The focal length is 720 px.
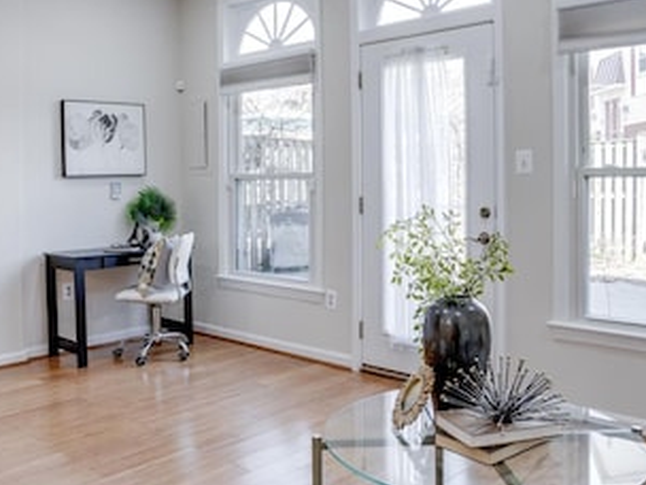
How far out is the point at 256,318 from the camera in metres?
5.27

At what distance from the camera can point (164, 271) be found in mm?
4976

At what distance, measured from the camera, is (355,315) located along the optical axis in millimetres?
4640

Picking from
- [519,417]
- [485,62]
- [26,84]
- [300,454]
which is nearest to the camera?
[519,417]

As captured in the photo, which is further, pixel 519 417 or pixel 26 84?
pixel 26 84

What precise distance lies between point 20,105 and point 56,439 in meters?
2.34

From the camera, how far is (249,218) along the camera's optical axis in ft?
17.6

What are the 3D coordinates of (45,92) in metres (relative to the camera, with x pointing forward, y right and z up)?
(4.77, -1.91, 1.03)

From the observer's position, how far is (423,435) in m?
2.02

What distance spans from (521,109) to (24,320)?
339 centimetres

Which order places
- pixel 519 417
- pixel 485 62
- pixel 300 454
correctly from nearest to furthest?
pixel 519 417 → pixel 300 454 → pixel 485 62

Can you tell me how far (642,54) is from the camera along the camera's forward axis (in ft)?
11.3

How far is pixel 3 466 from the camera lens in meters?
3.05

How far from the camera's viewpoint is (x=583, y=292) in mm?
3723

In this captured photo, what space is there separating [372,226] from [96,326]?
2.16m

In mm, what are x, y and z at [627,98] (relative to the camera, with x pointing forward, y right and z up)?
(3506, 1418, 680)

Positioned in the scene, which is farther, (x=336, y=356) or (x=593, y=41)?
(x=336, y=356)

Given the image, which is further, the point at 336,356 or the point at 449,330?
the point at 336,356

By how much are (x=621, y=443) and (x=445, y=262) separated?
0.65 m

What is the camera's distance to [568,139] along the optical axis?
144 inches

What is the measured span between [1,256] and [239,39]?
231 centimetres

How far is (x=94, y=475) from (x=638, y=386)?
8.10 feet

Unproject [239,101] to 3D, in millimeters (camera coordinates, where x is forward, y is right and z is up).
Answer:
(5333, -635, 1062)
